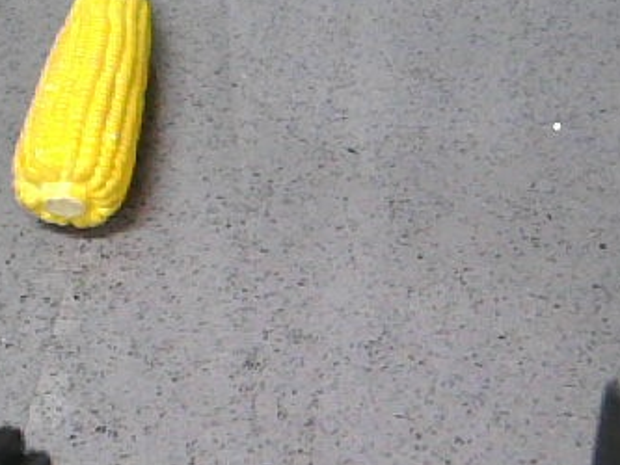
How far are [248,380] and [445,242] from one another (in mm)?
115

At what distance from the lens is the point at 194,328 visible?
38.3 centimetres

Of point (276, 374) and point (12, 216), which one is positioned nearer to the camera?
point (276, 374)

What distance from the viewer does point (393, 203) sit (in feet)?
1.422

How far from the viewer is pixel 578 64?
0.508 meters

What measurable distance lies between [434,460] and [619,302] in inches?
4.52

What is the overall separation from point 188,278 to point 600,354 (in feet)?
0.578

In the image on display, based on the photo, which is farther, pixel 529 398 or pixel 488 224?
pixel 488 224

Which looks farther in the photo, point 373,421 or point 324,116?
point 324,116

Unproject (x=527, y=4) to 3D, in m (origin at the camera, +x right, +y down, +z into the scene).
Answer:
(0.129, -0.135, 0.546)

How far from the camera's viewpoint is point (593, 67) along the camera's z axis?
50.6 cm

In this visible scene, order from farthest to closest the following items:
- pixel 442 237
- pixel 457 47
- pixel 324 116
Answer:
pixel 457 47, pixel 324 116, pixel 442 237

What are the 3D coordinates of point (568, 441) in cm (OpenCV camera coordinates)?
(9.9, 8.0, 35.2)

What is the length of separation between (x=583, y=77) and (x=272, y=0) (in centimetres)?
18.3

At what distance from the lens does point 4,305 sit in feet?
1.273

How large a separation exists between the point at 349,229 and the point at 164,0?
0.207m

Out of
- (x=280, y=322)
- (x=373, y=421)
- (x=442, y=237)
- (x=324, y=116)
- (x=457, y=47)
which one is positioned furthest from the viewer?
(x=457, y=47)

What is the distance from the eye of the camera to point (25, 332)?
0.379 metres

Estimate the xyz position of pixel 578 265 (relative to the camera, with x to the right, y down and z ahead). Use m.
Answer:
(0.119, 0.015, 0.410)

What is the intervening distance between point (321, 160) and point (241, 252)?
2.77 inches

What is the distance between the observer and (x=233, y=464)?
1.121ft

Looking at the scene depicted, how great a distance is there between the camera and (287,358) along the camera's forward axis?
14.73 inches

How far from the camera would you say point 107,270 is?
15.85 inches
